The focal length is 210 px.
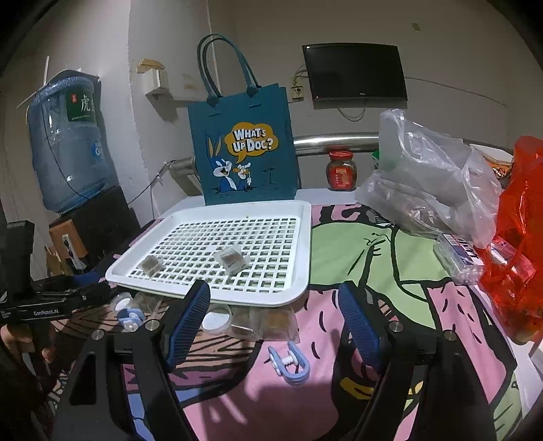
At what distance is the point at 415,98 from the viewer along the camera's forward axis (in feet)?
3.719

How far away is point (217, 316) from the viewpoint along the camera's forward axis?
8.44 inches

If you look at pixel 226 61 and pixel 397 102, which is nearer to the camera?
pixel 226 61

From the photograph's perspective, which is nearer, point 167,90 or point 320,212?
point 320,212

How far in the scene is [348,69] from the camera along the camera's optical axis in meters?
1.131

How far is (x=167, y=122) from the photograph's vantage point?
61.5 centimetres

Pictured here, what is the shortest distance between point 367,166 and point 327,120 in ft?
3.614

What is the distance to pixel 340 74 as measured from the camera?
1.169 metres

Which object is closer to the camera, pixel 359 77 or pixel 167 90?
pixel 167 90

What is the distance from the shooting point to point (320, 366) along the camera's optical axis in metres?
0.150

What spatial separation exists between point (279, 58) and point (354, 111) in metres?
0.726

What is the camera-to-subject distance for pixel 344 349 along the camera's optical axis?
0.525ft

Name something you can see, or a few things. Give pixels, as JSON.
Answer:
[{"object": "red plastic bag", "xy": [519, 237]}, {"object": "clear plastic bag", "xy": [431, 190]}]

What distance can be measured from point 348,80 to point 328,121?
38.5cm

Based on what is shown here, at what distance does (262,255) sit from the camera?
0.980ft

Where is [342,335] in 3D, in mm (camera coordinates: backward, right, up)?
(-174, 67, -104)

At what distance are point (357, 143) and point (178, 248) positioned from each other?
525 millimetres

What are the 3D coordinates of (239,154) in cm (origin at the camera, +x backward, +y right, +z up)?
(-51.7, -8.7, 19.1)
